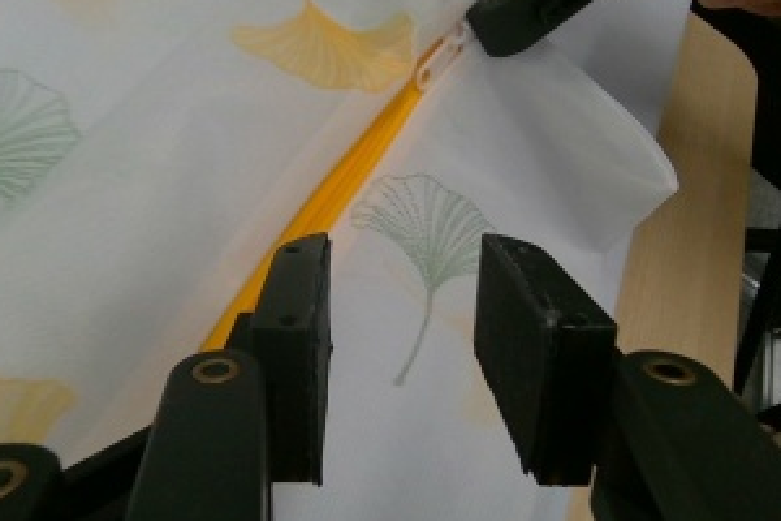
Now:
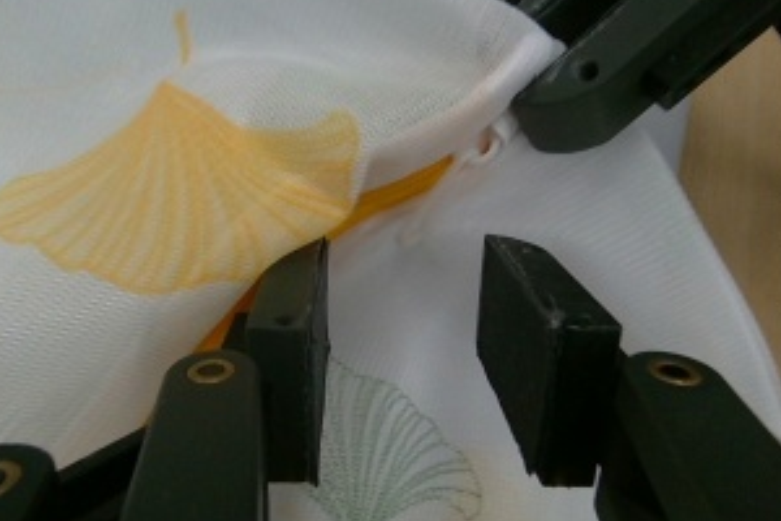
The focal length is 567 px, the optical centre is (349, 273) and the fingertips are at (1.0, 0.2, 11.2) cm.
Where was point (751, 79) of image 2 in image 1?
[724, 87]
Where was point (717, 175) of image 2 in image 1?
[690, 154]
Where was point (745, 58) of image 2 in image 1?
[718, 66]
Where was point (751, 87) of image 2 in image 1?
[723, 94]
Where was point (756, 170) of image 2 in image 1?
[723, 155]
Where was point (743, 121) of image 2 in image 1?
[715, 119]
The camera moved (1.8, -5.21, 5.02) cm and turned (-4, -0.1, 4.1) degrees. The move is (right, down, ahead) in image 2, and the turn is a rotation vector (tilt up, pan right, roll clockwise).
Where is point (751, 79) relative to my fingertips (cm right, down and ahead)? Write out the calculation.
Match in image 1: (724, 87)
Lens distortion: small
Corrected for the turn = (724, 87) rotated by (4, 0.1, -4.1) degrees = (720, 14)
Shift in y = 14 - 79 = -65 px
Pixels from centre = 14 - 273 = -259 px
Depth = (focal length × move down - pixels from centre × move ahead) / shift = (567 × (-5.21) - (-259) × 5.02) / (-65) = (-2954.07 - (-1300.18)) / (-65) = -1653.89 / (-65) = 25.4 cm
Right of the camera ≈ 18.2 cm
Down from the camera ≈ -8.8 cm
Offset = (right, down, depth) - fingertips = (18.2, -8.8, 25.4) - (1.0, 0.2, 11.2) = (17.2, -9.0, 14.2) cm
If I closed now, would that point be between the fingertips? no
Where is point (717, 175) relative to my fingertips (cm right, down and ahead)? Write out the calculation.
Match in image 1: (690, 154)
Lens distortion: small
Corrected for the turn = (690, 154) rotated by (4, 0.1, -4.1) degrees = (687, 87)
Shift in y = 87 - 175 = -88 px
Pixels from centre = 87 - 273 = -186 px
Depth = (focal length × move down - pixels from centre × move ahead) / shift = (567 × (-5.21) - (-186) × 5.02) / (-88) = (-2954.07 - (-933.72)) / (-88) = -2020.35 / (-88) = 23.0 cm
Right of the camera ≈ 15.1 cm
Down from the camera ≈ -4.0 cm
Offset = (right, down, depth) - fingertips = (15.1, -4.0, 23.0) - (1.0, 0.2, 11.2) = (14.1, -4.2, 11.8) cm
If I closed now, would that point be between the fingertips? no
